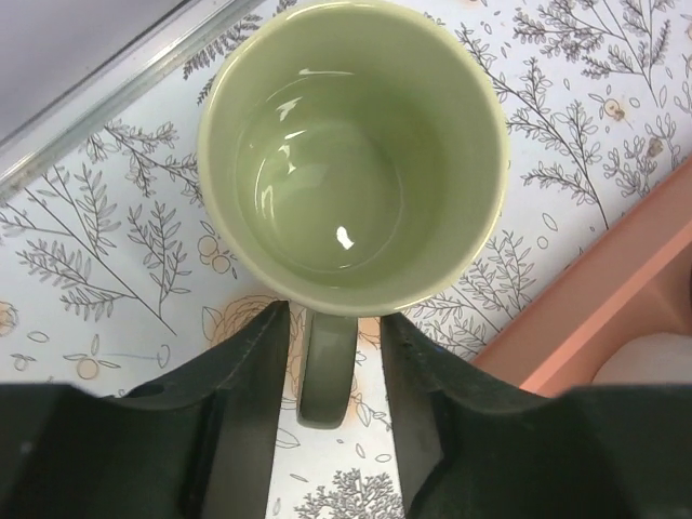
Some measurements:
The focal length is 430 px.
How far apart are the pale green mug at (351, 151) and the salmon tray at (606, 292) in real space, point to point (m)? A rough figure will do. 0.13 m
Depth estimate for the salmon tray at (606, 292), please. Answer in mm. 184 mm
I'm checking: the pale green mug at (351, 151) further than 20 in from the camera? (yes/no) no
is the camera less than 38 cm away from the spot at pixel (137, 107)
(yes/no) yes
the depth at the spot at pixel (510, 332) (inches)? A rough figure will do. 8 in
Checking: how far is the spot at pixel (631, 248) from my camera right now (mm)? 197 mm
